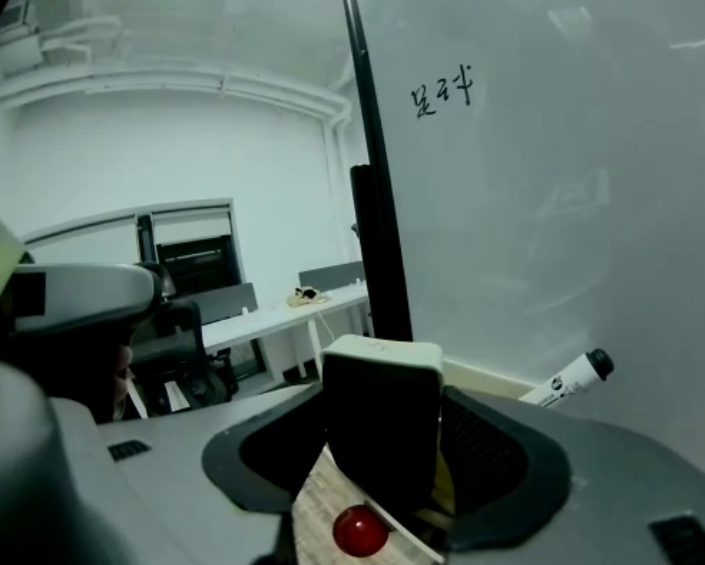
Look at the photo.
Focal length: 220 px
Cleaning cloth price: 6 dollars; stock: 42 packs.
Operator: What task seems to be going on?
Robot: Wiping a whiteboard
Operator: What is the distance between the camera and the surface at (285,191)? I need it in millimeters. Tell me briefly.
Robot: Looks like 2165 mm.
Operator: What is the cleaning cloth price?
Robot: The cleaning cloth price is 6 dollars.
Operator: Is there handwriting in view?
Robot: Yes, in dark ink
Operator: Farther one, the eraser @ (383,372) or the surface at (293,306)? Tell me briefly.
Robot: The surface at (293,306), by depth.
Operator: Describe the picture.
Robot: A gripper holds a block-shaped object with a dark body and a pale top beside a large white board, with desks and an office chair in the room behind.
